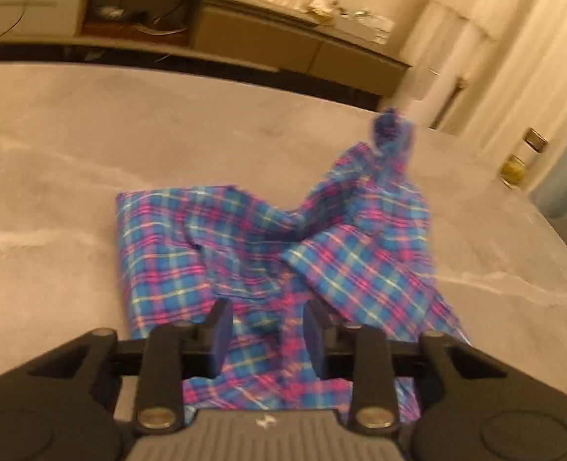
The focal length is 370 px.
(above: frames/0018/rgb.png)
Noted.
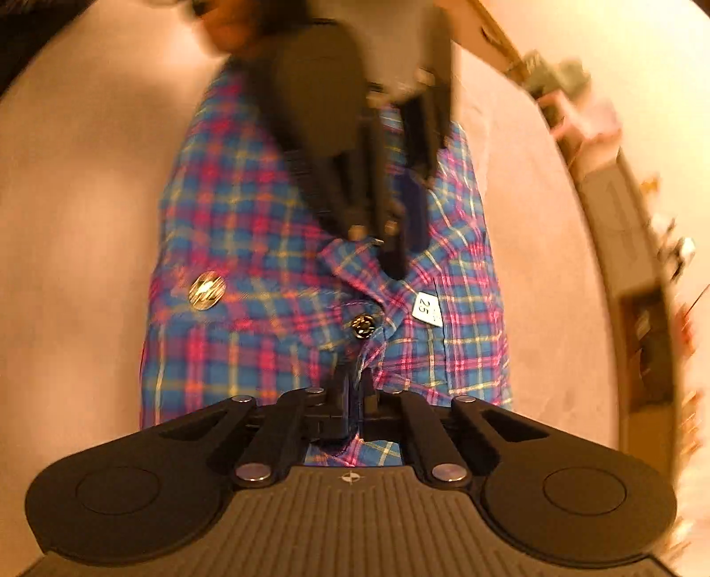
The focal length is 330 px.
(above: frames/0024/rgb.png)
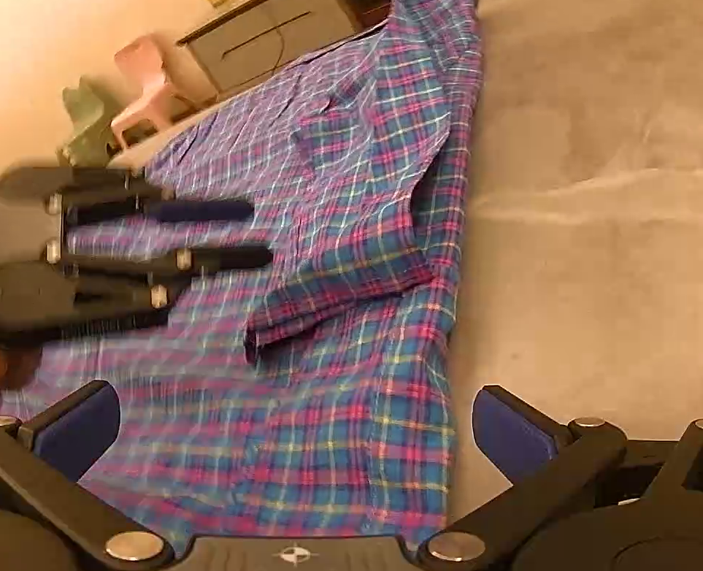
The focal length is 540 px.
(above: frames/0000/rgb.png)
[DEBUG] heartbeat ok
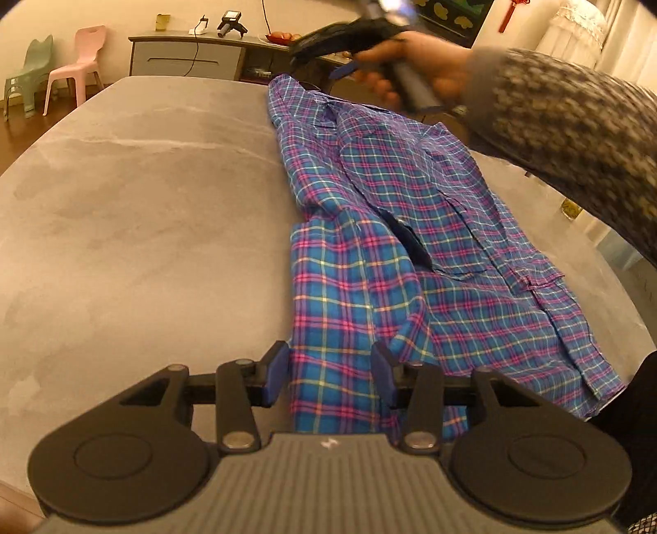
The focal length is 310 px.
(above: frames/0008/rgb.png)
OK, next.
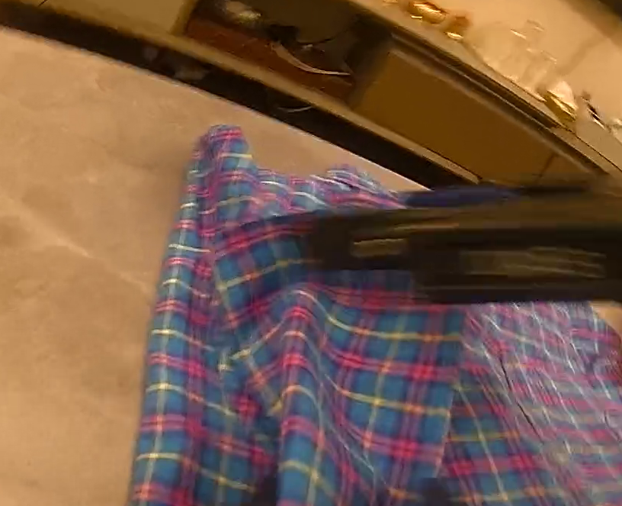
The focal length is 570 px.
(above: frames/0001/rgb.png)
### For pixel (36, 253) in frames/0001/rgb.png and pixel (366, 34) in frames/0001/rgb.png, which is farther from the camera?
pixel (366, 34) in frames/0001/rgb.png

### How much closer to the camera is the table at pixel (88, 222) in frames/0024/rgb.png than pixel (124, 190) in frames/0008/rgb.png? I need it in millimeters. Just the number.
60

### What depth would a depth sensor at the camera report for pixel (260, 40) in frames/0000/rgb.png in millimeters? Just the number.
1742

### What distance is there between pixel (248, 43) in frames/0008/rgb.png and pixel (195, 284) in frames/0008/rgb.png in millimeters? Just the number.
1515

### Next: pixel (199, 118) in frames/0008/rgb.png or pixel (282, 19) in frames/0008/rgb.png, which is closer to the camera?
pixel (199, 118) in frames/0008/rgb.png

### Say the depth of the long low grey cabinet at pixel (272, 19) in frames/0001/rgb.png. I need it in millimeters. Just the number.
1496

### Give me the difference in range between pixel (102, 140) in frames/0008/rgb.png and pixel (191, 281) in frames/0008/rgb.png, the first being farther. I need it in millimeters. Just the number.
71

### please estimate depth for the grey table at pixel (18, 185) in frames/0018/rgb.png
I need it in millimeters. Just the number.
257

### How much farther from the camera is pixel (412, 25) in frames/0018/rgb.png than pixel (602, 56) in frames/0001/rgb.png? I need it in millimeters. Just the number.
281

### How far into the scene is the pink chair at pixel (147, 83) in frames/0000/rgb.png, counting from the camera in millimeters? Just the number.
2227

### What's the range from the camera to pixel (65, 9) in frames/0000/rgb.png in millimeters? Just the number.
2069

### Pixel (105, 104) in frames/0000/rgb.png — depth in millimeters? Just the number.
2357

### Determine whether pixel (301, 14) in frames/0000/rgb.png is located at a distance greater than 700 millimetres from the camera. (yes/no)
yes

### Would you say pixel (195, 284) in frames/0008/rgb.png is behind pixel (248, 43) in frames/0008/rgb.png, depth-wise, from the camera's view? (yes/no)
no

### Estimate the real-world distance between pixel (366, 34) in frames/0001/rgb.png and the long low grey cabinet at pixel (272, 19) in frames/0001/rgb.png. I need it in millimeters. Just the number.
260

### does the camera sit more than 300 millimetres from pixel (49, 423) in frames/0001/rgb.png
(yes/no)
no

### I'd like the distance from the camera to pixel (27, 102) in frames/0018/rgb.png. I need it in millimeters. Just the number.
337

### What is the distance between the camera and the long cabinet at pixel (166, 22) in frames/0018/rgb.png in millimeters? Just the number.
1360

